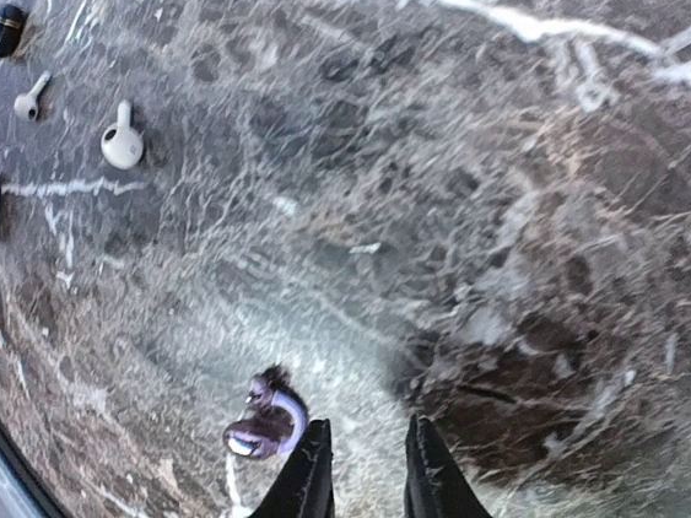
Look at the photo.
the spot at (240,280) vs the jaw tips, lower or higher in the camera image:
Higher.
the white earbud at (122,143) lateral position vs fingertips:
Left by 96 mm.
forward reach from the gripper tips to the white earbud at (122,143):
80 mm.
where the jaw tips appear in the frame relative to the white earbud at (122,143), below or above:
Below.
